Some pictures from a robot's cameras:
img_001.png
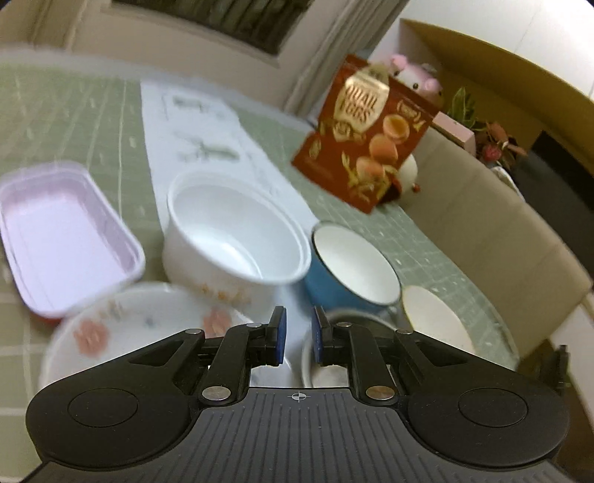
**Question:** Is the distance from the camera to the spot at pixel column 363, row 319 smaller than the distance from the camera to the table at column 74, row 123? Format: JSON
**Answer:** {"result": true}

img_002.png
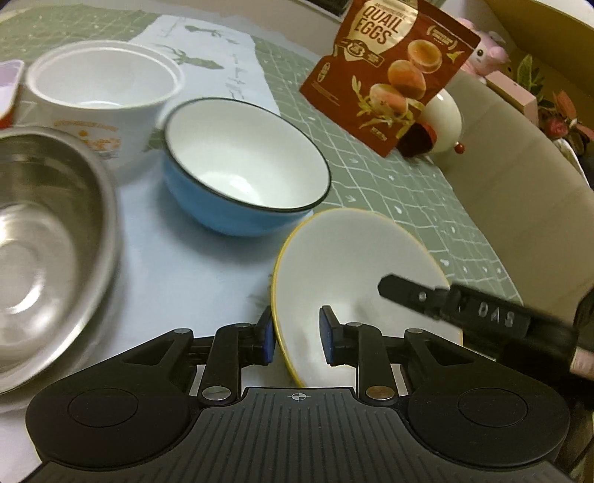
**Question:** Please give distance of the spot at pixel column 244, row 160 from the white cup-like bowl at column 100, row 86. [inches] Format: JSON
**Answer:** {"result_in": 7.9}

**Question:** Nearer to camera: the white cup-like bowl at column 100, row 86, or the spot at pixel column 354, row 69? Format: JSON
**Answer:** {"result": "white cup-like bowl at column 100, row 86"}

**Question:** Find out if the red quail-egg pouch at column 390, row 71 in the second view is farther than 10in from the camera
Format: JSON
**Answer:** {"result": true}

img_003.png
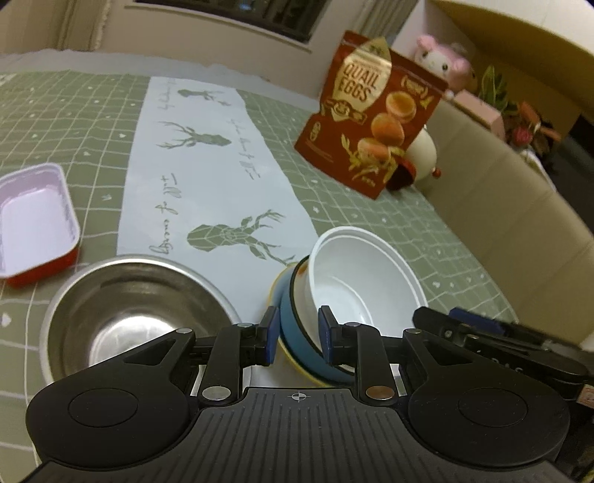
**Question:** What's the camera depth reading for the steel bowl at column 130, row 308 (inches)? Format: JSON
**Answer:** {"result_in": 8.7}

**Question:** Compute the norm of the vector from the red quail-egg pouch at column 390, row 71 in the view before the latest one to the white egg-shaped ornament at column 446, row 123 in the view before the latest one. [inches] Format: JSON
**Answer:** {"result_in": 9.0}

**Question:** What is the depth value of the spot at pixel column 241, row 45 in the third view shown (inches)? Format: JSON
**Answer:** {"result_in": 63.3}

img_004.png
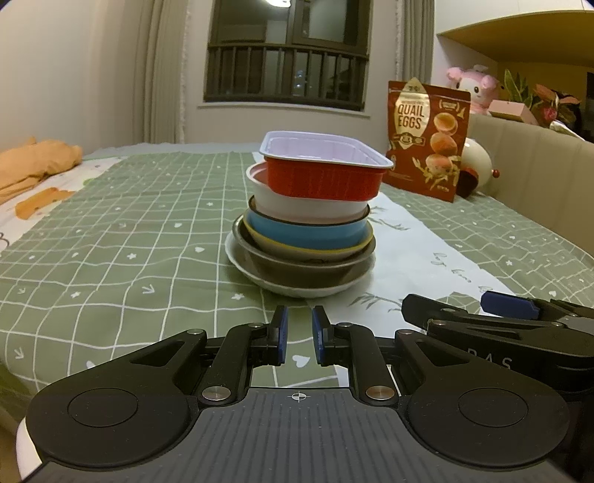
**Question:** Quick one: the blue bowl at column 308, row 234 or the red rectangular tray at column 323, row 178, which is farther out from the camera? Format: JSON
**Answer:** {"result": "blue bowl"}

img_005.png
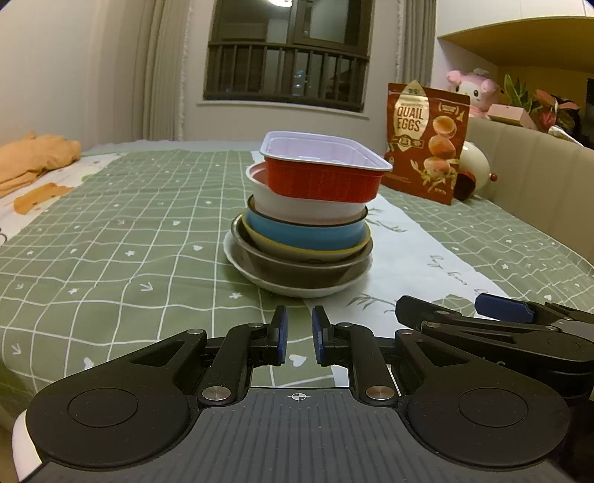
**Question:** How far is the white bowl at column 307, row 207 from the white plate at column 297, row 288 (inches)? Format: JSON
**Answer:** {"result_in": 3.1}

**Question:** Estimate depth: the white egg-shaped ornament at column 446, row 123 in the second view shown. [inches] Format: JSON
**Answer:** {"result_in": 22.5}

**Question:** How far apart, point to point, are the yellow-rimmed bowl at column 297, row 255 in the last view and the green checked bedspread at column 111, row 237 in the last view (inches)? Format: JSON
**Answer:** {"result_in": 11.9}

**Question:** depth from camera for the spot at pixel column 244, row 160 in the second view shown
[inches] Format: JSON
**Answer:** {"result_in": 9.9}

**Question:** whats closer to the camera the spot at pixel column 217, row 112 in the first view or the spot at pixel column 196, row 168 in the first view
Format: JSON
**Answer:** {"result": "spot at pixel column 196, row 168 in the first view"}

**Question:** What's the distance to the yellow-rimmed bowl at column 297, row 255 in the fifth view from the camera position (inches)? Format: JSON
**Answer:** {"result_in": 10.4}

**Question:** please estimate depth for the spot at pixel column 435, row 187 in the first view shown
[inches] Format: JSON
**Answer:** {"result_in": 34.7}

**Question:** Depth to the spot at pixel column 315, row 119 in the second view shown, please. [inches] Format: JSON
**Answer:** {"result_in": 18.5}

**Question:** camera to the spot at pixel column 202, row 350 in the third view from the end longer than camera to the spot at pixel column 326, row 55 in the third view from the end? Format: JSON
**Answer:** {"result": false}

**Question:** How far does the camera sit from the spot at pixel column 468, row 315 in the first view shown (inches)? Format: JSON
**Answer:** {"result_in": 22.6}

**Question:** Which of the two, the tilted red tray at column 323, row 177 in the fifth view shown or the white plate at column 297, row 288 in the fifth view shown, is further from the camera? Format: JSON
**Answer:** {"result": "white plate"}

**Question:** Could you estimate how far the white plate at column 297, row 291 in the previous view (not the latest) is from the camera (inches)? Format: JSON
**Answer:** {"result_in": 10.6}

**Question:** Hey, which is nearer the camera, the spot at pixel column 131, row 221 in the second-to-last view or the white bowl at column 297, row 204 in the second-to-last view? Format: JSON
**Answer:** {"result": "white bowl at column 297, row 204 in the second-to-last view"}

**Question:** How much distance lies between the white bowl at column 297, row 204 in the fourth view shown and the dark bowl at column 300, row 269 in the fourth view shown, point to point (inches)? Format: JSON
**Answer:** {"result_in": 2.4}

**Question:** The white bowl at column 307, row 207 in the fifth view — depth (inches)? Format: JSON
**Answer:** {"result_in": 9.8}

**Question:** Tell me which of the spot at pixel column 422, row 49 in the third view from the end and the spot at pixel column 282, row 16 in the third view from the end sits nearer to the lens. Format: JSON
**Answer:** {"result": "spot at pixel column 422, row 49 in the third view from the end"}

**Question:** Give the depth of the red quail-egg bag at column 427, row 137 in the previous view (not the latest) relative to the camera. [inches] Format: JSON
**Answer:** {"result_in": 28.6}

